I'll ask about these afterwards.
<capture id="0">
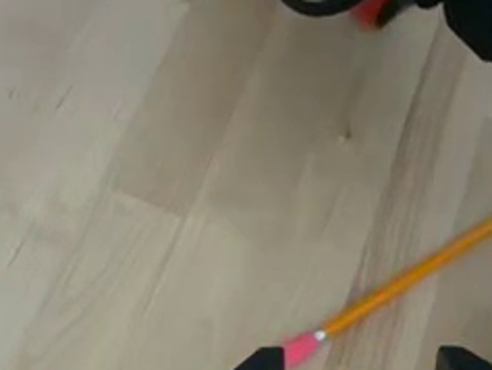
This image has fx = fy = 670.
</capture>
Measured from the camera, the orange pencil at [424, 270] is 0.362 meters away.
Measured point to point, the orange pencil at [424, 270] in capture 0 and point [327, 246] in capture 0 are 0.056 meters apart.
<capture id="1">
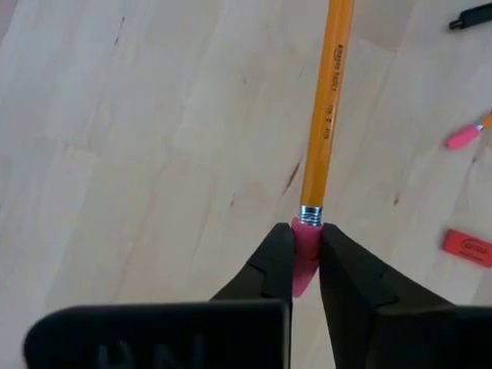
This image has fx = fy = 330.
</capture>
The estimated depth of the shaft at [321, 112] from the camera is 0.094 meters.
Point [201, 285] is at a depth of 0.270 meters.
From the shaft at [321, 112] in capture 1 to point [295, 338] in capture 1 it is 0.230 meters.
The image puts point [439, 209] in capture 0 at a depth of 0.384 meters.
